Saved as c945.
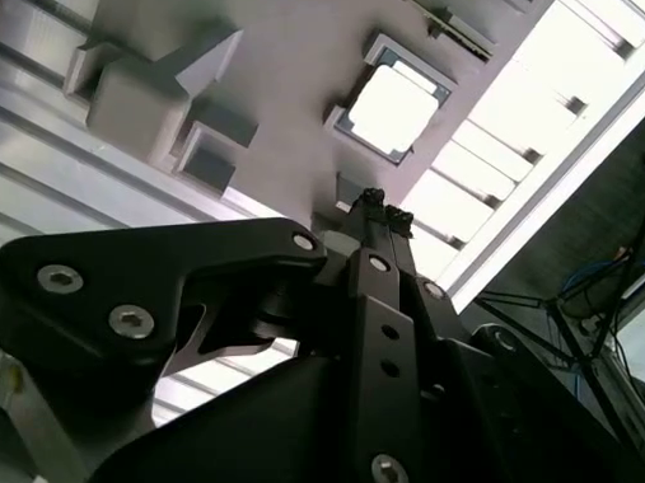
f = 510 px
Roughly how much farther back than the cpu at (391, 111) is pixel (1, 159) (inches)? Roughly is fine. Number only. 2
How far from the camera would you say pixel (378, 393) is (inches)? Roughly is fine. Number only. 3
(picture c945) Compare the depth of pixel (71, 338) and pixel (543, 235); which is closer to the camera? pixel (71, 338)
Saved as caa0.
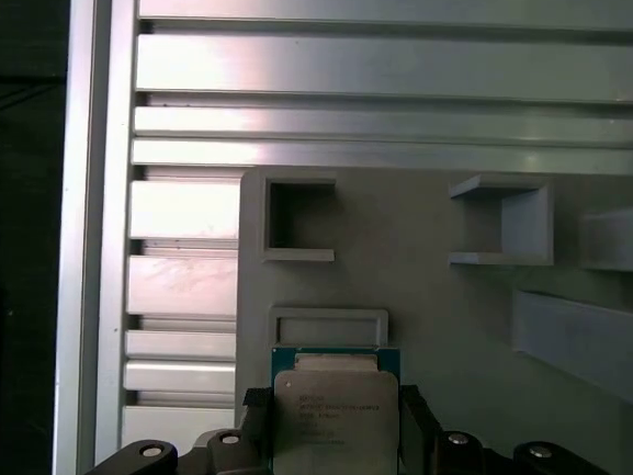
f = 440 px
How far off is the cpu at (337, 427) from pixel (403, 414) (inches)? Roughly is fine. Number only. 1
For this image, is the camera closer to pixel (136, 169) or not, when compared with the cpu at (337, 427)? No
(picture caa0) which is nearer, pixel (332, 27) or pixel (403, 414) pixel (403, 414)
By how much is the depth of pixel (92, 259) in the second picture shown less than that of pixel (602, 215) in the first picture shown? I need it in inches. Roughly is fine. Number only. 41
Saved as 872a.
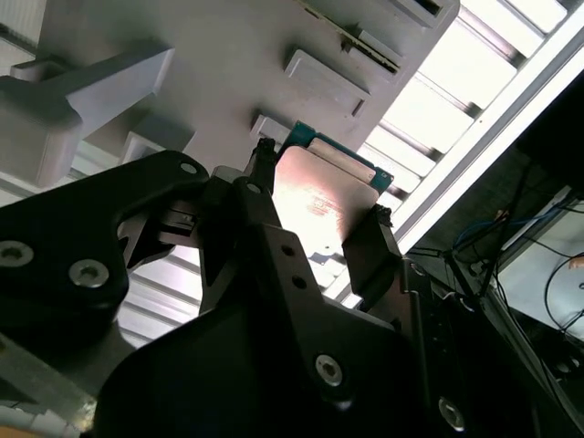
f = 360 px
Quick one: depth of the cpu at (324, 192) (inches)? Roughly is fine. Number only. 6
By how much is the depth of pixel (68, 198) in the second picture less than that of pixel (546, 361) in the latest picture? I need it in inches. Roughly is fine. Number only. 55
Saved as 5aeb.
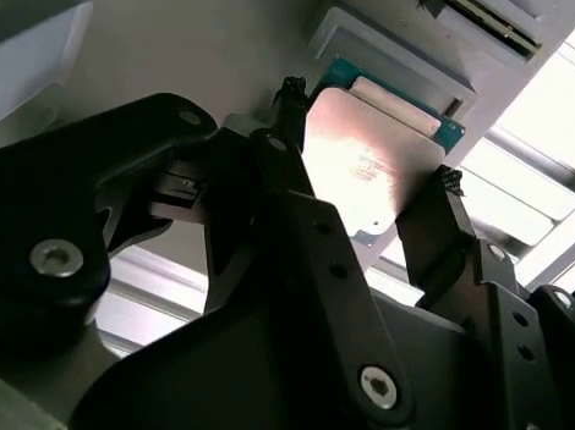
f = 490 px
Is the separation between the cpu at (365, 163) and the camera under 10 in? Yes
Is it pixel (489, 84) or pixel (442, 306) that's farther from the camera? pixel (489, 84)
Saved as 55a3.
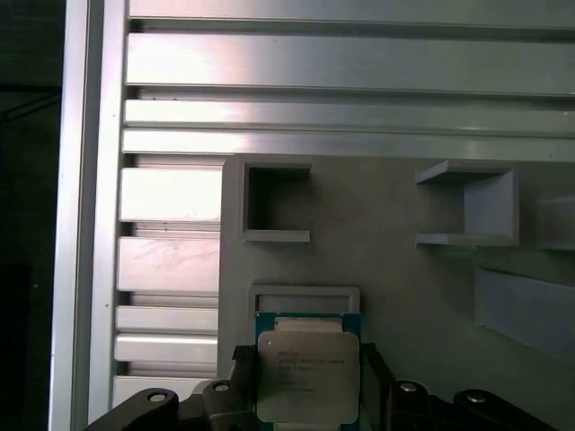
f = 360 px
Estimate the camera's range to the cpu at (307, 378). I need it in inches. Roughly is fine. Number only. 6
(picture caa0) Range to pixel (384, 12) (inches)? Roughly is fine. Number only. 9
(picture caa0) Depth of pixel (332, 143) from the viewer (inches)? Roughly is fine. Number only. 9
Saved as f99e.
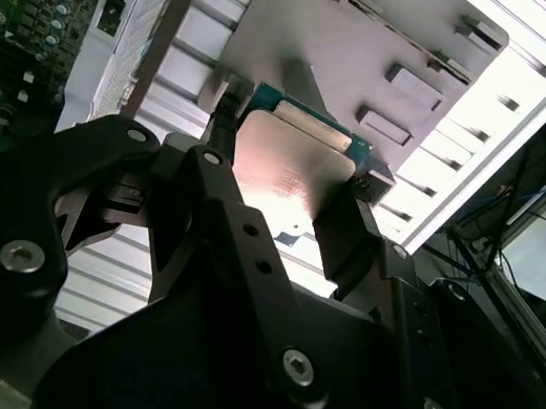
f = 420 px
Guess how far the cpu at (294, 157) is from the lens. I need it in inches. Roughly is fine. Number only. 5
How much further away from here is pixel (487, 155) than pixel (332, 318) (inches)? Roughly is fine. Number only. 14
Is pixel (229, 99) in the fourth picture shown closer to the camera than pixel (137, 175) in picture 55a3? Yes
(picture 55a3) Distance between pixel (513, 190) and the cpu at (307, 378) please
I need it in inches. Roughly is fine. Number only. 5
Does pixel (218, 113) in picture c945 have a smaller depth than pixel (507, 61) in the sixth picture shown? Yes
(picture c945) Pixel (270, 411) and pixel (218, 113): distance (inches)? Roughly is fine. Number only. 10
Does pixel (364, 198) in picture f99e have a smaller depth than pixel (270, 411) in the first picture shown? No
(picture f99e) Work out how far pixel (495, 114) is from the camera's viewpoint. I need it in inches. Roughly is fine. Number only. 17
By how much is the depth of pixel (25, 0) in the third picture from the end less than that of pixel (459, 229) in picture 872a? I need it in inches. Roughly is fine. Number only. 46
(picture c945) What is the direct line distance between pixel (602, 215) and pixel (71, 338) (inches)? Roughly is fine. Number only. 56
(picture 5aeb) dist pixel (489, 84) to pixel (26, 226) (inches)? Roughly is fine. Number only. 6
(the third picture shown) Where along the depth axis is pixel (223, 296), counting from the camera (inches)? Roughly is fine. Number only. 4
